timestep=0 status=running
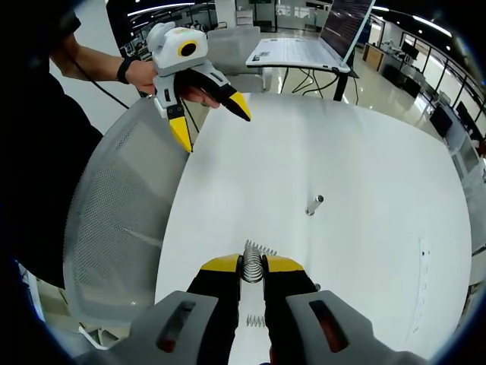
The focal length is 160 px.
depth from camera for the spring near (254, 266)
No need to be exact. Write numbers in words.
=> Ten centimetres
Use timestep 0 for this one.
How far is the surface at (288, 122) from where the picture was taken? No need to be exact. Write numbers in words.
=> Thirty-eight centimetres
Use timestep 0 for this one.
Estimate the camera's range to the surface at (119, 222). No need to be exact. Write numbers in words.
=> Twenty-three centimetres
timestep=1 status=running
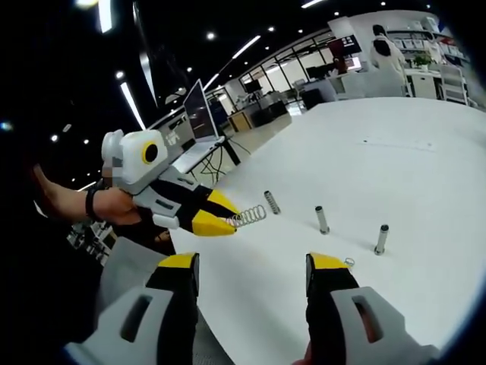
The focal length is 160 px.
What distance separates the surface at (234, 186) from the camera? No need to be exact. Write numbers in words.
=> Fifty-six centimetres
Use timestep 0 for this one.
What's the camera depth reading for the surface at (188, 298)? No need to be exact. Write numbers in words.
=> Five centimetres
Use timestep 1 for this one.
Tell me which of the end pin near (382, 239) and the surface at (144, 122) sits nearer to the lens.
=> The end pin near (382, 239)
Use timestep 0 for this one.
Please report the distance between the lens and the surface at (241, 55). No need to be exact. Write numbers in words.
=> One hundred sixteen centimetres
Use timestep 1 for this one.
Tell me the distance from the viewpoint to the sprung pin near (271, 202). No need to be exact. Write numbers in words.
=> Thirty-three centimetres
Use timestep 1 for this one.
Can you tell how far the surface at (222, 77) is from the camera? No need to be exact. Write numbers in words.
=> Five hundred four centimetres
